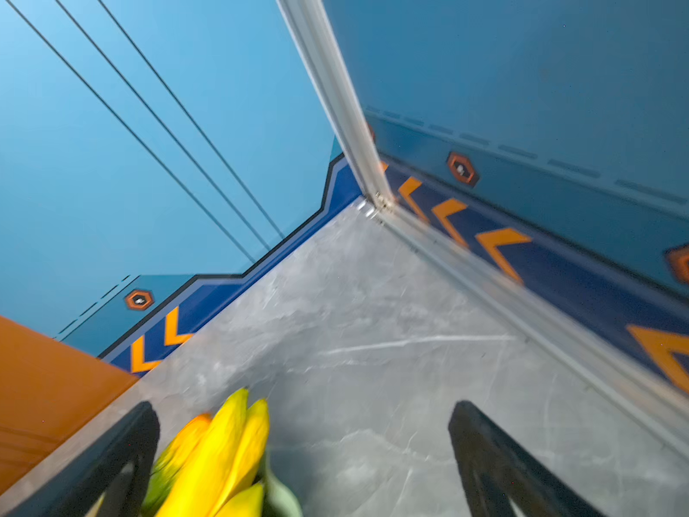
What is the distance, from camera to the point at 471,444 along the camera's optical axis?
0.090 m

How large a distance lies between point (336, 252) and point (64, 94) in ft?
1.342

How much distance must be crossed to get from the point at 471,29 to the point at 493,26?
1.9 centimetres

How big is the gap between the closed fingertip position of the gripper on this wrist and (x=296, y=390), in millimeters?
312

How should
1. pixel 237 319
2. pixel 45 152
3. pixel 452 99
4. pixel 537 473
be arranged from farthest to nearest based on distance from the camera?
pixel 237 319 > pixel 45 152 > pixel 452 99 > pixel 537 473

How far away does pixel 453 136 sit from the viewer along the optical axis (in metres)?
0.317

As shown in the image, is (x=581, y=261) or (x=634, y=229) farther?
(x=581, y=261)

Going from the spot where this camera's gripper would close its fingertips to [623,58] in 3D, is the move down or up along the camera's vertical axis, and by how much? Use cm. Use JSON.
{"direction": "up", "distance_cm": 14.7}

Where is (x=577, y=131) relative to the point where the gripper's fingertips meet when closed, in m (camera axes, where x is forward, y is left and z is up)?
(0.118, -0.165, 0.128)

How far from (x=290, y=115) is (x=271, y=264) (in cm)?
25.5

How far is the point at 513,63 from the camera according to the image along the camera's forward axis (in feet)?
0.709

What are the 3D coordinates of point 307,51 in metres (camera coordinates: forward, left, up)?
(0.399, 0.055, 0.271)

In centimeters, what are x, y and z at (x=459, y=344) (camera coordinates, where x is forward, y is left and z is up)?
(33.9, -12.3, -8.8)

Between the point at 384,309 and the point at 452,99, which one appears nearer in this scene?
the point at 452,99

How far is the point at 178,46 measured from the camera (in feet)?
1.109

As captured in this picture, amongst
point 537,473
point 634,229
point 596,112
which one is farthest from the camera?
point 634,229

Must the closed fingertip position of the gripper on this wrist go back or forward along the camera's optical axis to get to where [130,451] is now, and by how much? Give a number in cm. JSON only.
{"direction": "back", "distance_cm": 2.0}

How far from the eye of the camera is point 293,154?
1.589 feet

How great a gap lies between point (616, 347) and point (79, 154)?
0.639 metres

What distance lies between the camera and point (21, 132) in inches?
11.67

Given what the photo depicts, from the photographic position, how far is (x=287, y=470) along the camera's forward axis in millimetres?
328

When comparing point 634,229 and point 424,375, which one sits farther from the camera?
point 424,375

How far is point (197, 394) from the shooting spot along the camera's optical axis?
0.441 meters

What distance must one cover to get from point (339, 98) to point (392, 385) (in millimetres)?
379

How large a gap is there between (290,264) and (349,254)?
119 millimetres

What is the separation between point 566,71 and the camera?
7.65 inches

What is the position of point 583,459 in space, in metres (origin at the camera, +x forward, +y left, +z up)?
(0.258, -0.186, -0.148)
